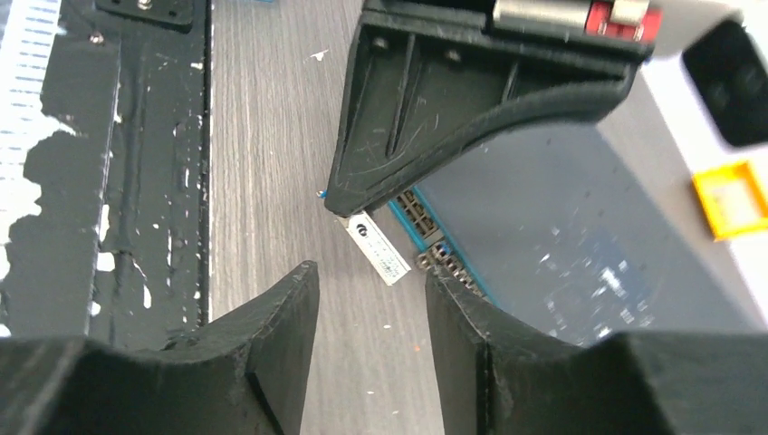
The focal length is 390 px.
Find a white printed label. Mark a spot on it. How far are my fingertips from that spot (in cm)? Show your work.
Where the fingertips would meet: at (371, 270), depth ≈ 14.9 cm
White printed label: at (377, 248), depth ≈ 17.5 cm
Forward = object depth - fingertip depth = 17.5 - 14.9 = 2.6 cm
Right of the fingertips ≈ 0.2 cm
Down from the fingertips ≈ -0.6 cm
Straight-line distance = √(forward² + right² + down²) = √(2.6² + 0.2² + (-0.6)²) = 2.7 cm
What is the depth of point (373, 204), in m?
0.175
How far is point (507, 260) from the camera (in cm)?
32.6
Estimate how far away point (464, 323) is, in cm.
8.6
